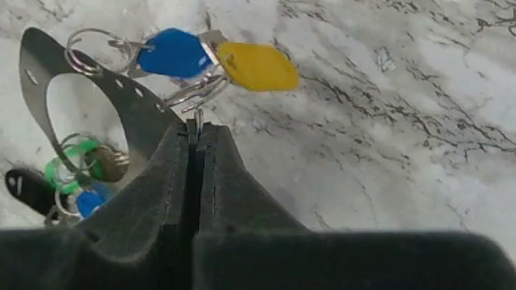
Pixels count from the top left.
Question: Suppose a coordinate system puts the blue tag at x=173, y=54 at a higher x than the yellow tag at x=255, y=67. Toward which image side, left or right, does x increase?
Answer: left

Question: Sliding the blue tag at x=173, y=54 straight sideways in the image until it meets the yellow tag at x=255, y=67, which direction would it travel: left or right?
Answer: right

